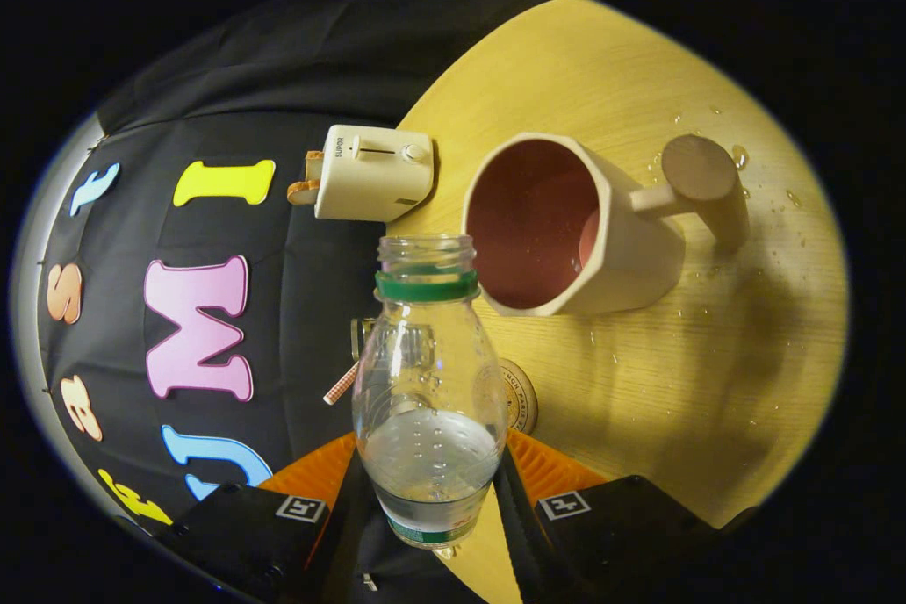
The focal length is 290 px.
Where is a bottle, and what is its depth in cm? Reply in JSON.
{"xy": [429, 390], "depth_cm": 8.7}
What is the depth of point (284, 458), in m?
0.518
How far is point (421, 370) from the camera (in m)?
0.087
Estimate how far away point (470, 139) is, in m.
0.290
